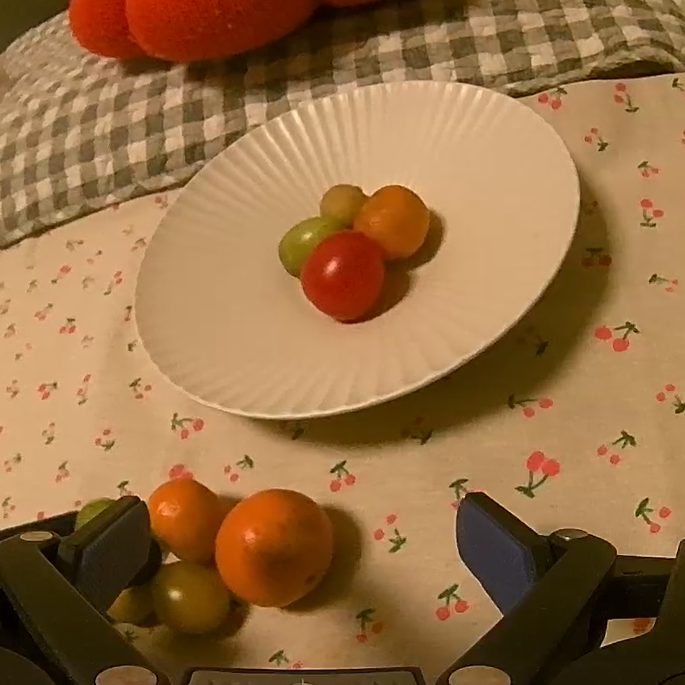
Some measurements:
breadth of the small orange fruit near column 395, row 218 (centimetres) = 3.2
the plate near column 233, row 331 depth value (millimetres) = 281
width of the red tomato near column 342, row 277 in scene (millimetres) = 35
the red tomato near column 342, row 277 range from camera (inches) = 10.1
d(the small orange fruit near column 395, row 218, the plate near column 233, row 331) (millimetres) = 91
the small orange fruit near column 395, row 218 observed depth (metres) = 0.266
